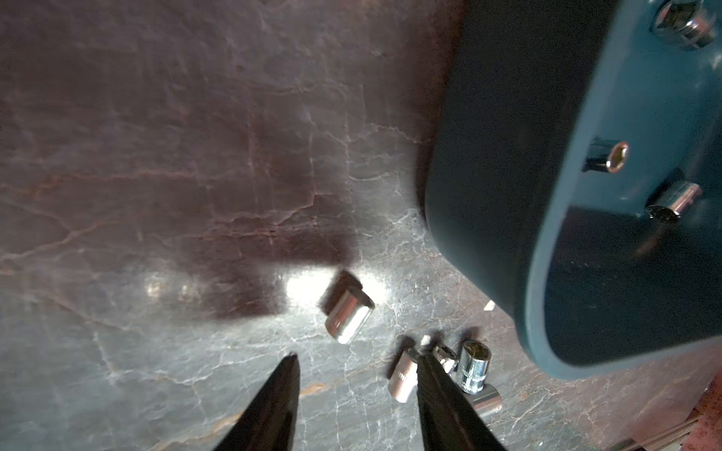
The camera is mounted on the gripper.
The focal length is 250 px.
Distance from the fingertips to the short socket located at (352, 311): two centimetres.
